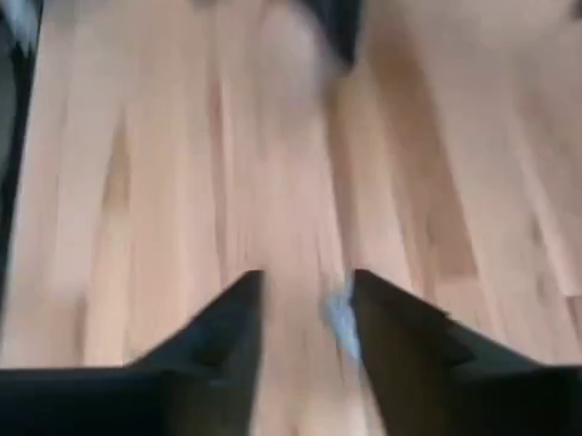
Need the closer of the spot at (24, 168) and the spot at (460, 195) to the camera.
spot at (460, 195)
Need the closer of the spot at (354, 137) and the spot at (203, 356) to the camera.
spot at (203, 356)
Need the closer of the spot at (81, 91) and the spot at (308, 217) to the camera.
spot at (308, 217)
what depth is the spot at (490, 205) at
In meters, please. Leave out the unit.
0.275
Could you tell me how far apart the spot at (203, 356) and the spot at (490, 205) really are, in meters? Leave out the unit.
0.264
